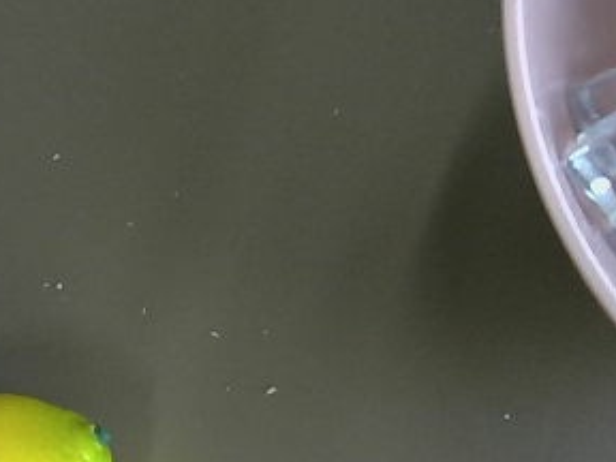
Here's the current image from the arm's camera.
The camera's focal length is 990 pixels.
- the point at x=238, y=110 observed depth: 29.8 centimeters
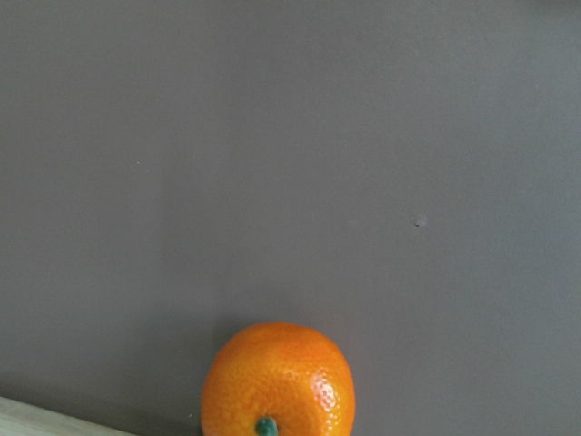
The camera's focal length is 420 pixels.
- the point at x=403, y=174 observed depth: 22.6 centimeters
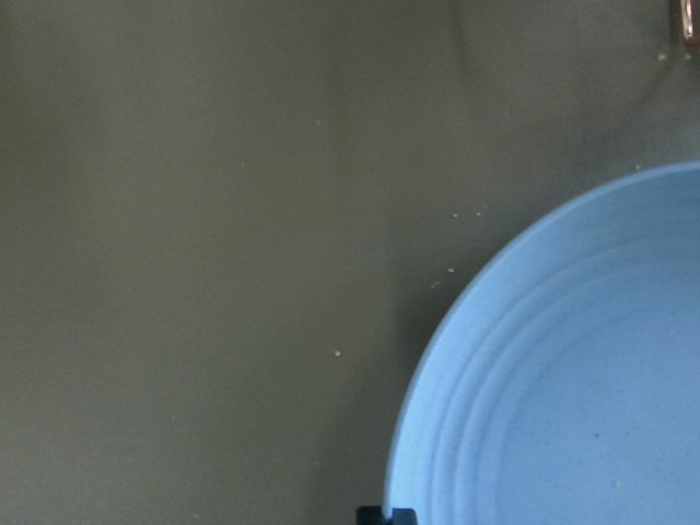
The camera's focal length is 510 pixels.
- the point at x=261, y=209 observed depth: 17.7 centimeters
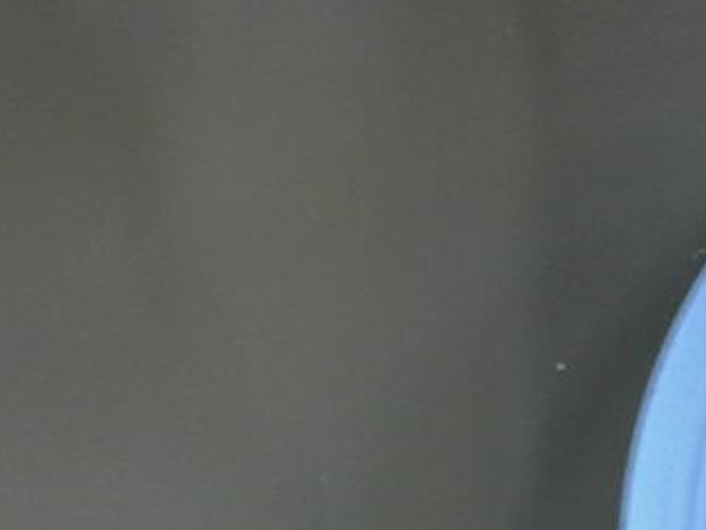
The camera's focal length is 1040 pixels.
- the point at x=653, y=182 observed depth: 24.2 centimeters
